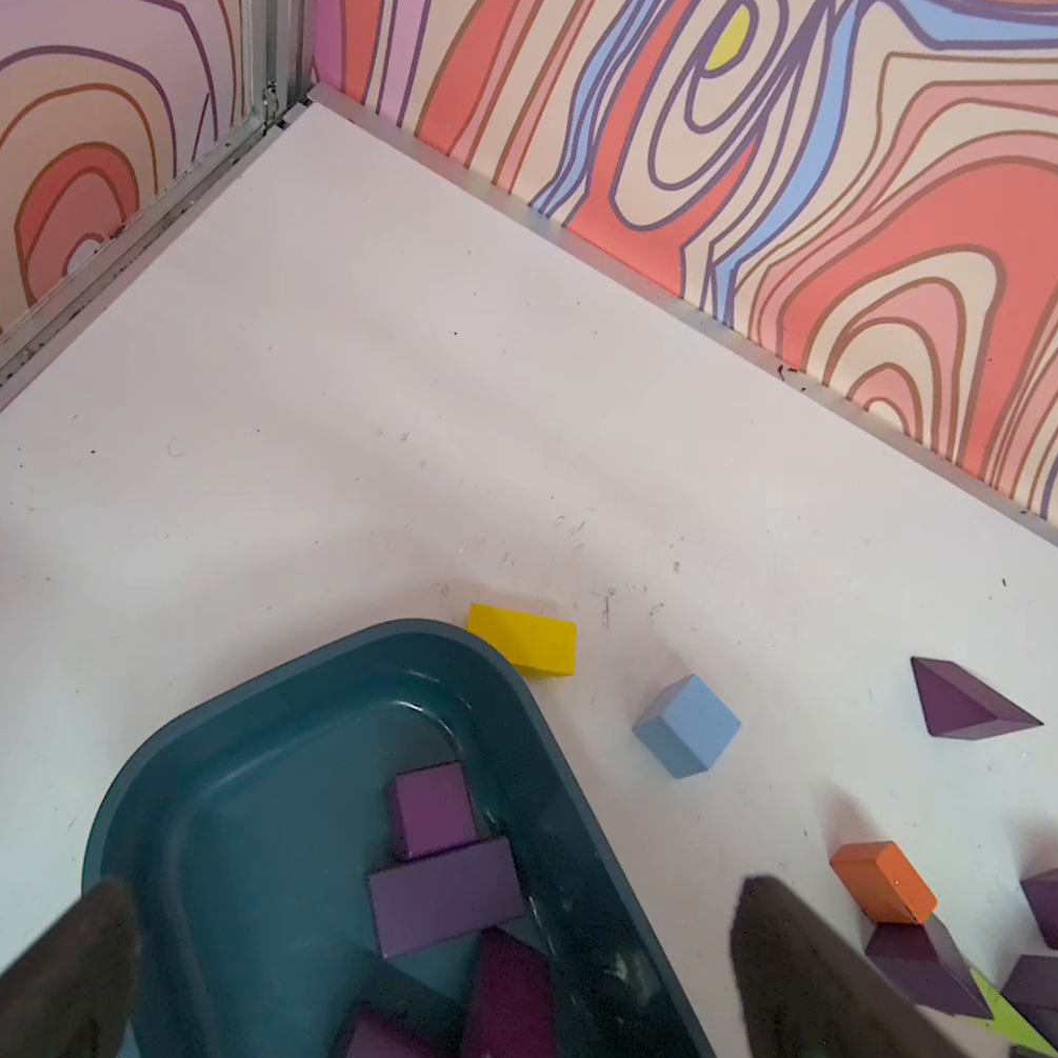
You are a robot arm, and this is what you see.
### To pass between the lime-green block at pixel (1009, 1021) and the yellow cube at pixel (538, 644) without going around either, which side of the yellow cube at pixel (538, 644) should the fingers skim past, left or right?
right

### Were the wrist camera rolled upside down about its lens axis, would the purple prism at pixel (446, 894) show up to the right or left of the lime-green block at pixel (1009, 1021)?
right

